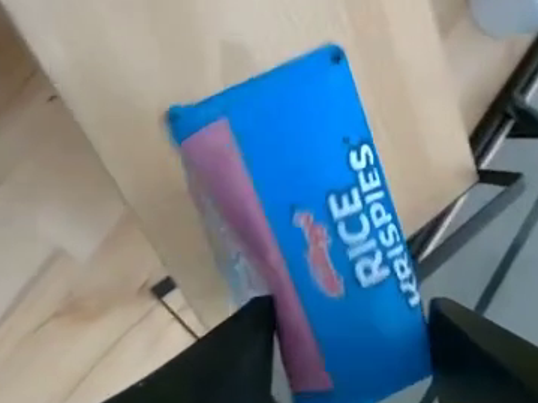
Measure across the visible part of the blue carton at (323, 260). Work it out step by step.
True span ~ 6.9 cm
Opposite edges: (251, 78), (379, 400)
Span in the image = sqrt((379 - 251)**2 + (400 - 78)**2) = 347 px
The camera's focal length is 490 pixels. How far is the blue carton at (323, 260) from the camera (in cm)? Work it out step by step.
Distance from the camera = focal length * true span / span in the image = 490 * 6.9 / 347 = 9.7 cm
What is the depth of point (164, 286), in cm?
36.8
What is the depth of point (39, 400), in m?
0.332
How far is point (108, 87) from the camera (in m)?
0.189
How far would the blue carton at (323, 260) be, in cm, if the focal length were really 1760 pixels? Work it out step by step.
Distance from the camera = focal length * true span / span in the image = 1760 * 6.9 / 347 = 35.0 cm
